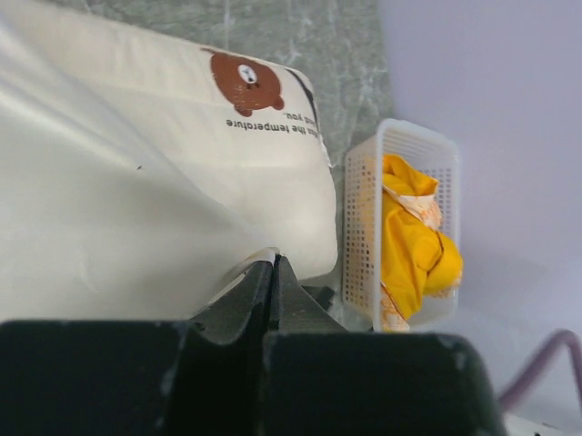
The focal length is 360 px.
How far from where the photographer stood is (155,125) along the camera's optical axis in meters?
0.321

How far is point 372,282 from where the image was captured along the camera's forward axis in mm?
540

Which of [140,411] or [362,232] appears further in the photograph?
[362,232]

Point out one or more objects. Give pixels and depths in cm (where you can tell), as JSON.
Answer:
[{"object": "pillowcase", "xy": [109, 218]}, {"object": "basket", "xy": [364, 227], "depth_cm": 56.7}, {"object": "pillow", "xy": [255, 136], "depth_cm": 39.0}]

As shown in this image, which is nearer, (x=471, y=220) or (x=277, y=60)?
(x=277, y=60)

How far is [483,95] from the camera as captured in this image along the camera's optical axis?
24.90 inches

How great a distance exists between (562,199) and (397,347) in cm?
70.9

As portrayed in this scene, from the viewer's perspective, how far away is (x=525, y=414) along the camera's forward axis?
68.6cm

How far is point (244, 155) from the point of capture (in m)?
0.377

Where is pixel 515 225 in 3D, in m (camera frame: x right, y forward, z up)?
(0.415, 0.649, -0.010)

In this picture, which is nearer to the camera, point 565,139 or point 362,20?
point 565,139

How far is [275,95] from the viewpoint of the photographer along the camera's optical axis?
1.392 feet

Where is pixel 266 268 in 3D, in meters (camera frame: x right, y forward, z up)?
(-0.008, 0.126, -0.017)

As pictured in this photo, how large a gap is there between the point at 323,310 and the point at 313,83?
56.0cm

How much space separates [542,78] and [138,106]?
60.7 centimetres

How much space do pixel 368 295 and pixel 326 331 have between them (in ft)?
1.636

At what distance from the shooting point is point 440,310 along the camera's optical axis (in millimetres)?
677

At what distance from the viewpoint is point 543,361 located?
0.657m
